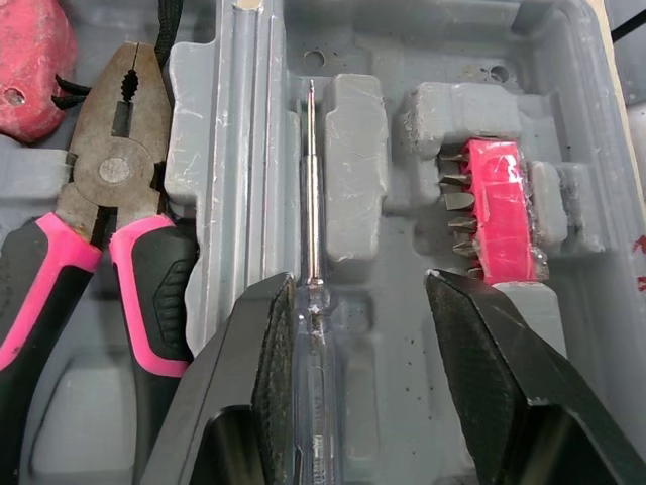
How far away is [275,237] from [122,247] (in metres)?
0.040

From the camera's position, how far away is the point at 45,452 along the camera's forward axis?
0.096 meters

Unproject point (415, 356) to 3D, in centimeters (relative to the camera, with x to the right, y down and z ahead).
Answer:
(2.7, 3.3, 11.7)

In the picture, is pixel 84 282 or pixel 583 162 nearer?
pixel 84 282

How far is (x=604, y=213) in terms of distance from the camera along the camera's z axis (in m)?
0.124

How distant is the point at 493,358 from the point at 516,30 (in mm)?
128

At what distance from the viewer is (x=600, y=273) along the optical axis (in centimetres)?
12.3

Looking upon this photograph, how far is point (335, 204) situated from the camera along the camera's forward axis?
0.116 m

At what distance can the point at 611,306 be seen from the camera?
120mm

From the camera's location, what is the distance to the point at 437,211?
0.126 meters

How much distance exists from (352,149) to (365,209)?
20 mm

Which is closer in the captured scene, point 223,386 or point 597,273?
point 223,386

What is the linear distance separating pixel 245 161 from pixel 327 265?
1.49 inches

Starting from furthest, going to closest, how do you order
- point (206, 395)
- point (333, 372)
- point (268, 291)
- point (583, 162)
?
1. point (583, 162)
2. point (333, 372)
3. point (268, 291)
4. point (206, 395)

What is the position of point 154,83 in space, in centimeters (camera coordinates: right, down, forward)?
(-5.3, -5.0, 12.1)

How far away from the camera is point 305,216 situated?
0.382 ft

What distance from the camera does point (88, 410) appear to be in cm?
9.9

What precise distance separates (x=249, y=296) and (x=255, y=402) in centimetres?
2.9

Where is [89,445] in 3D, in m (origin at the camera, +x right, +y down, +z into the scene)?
(-0.059, 0.050, 0.097)

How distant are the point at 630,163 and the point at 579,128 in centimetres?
1.9

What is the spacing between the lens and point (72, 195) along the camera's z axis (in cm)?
10.8

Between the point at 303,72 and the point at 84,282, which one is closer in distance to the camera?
the point at 84,282

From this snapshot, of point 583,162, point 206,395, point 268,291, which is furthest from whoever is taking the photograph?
point 583,162
